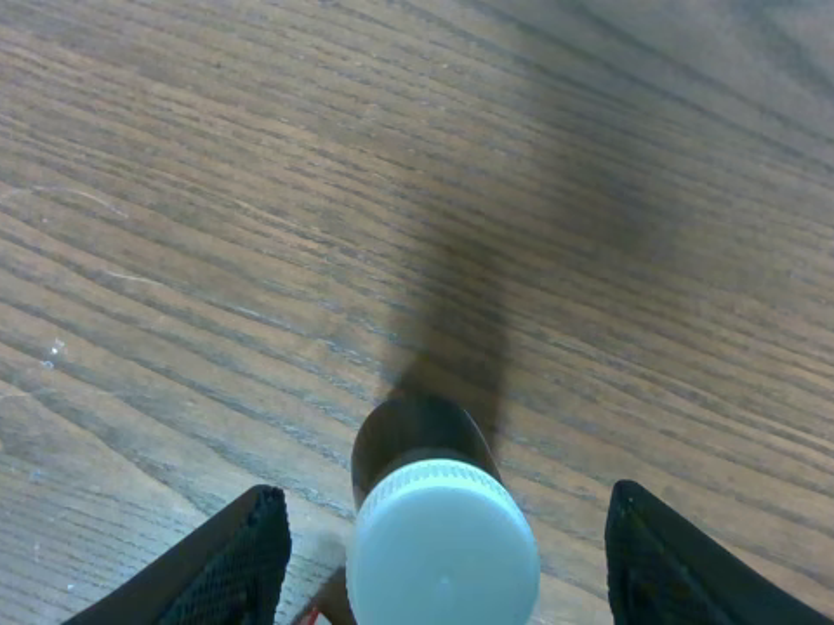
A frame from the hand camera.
Operator: How far should you strafe to line up with the white cap at (442,552)?
Robot: About 0.2 centimetres right.
Operator: Please tell me the depth of the white cap at (442,552) as seen from the camera.
Robot: The depth is 8.3 centimetres.
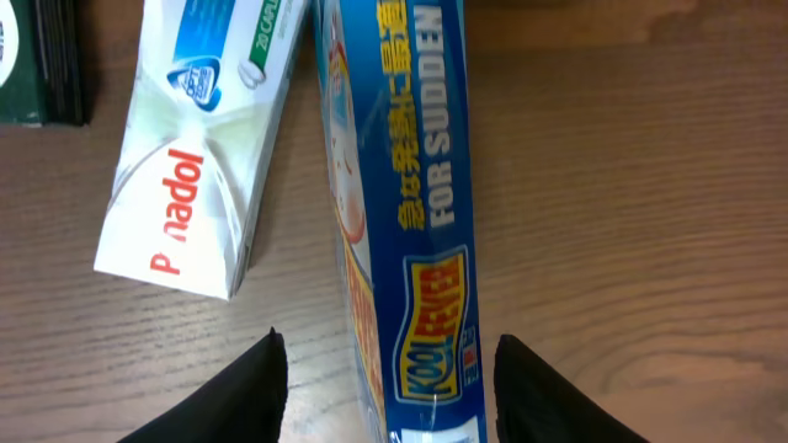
Operator: How far should you strafe to line up with the dark green Zam-Buk box at (40,62)?
Robot: About 12.0 centimetres left.
Operator: Please tell me the depth of the dark green Zam-Buk box at (40,62) as seen from the camera.
Robot: The depth is 13.5 centimetres.
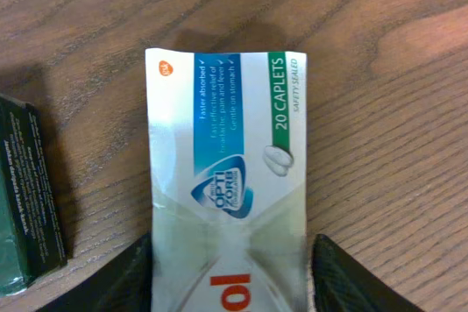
Operator: How far should you strafe to line up with the green box at (10,246)?
Robot: About 6.5 centimetres left.
Operator: Please tell me the depth of the green box at (10,246) as seen from the camera.
Robot: The depth is 8.2 centimetres.
